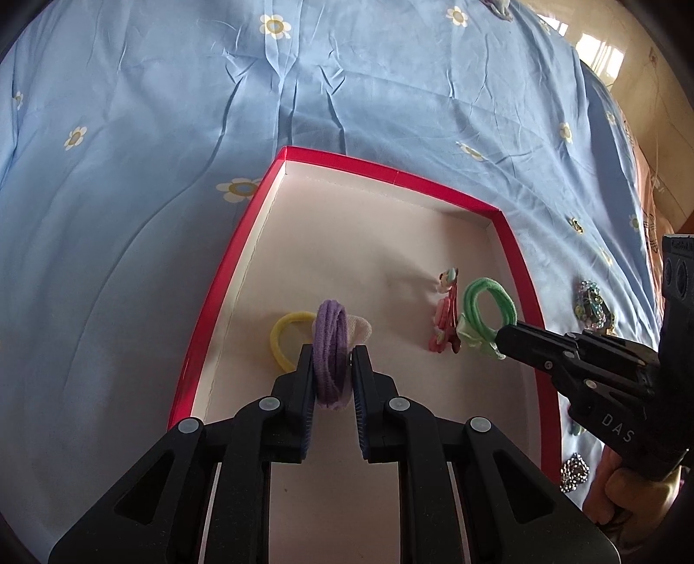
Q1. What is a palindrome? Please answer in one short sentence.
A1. A palindrome is a word or phrase that reads the same forwards and backwards.

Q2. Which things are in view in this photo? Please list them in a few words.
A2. Gripper, fabric bands, small figure, shallow box, flowered cloth, beaded items, hand.

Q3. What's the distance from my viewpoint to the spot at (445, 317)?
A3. I'd say 15.2 centimetres.

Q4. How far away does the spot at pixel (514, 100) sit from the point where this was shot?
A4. It's 32.2 centimetres away.

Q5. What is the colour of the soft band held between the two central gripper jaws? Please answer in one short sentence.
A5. The band is purple.

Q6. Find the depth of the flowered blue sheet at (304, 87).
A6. About 28.4 centimetres.

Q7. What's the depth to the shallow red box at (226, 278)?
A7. The camera is 12.9 centimetres from the shallow red box at (226, 278).

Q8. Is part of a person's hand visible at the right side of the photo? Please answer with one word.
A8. Yes

